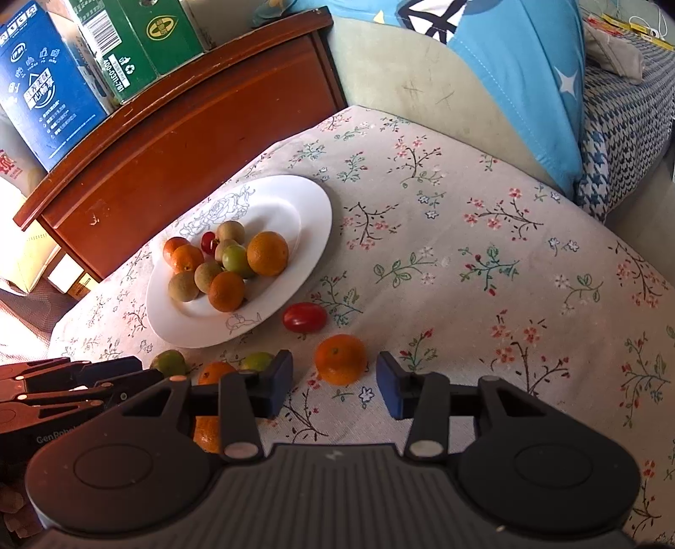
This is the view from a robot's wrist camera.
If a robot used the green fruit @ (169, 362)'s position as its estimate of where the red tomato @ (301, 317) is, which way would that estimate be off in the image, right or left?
Left
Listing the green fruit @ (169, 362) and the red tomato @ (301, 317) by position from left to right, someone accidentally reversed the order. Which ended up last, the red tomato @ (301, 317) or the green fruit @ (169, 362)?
The green fruit
